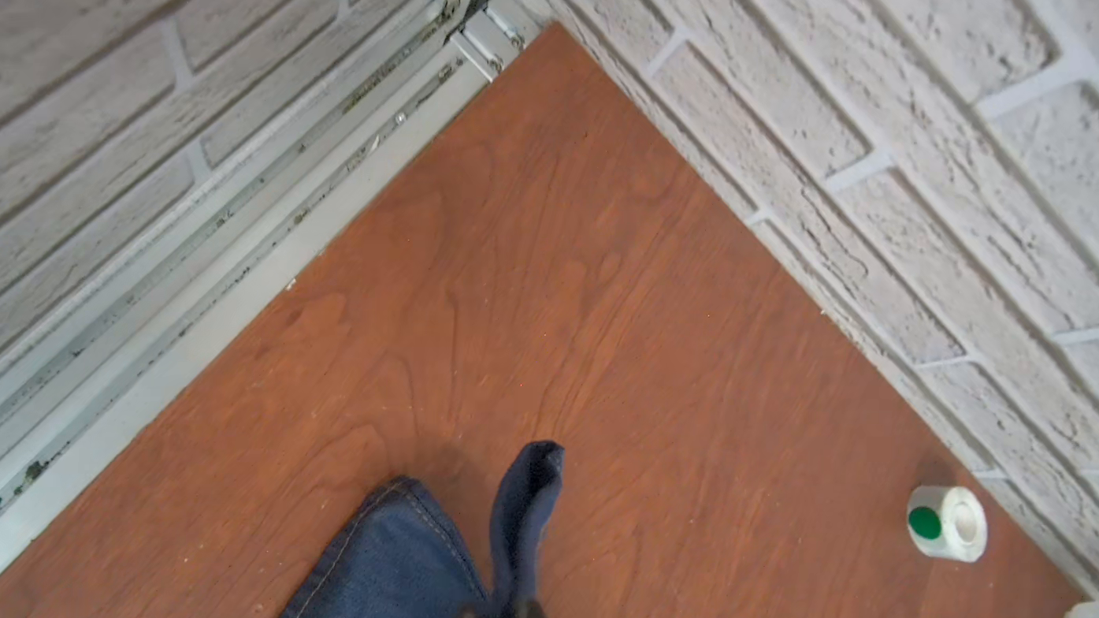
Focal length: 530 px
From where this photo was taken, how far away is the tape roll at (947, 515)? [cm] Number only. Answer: 42.6
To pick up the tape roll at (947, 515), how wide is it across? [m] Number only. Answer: 0.062
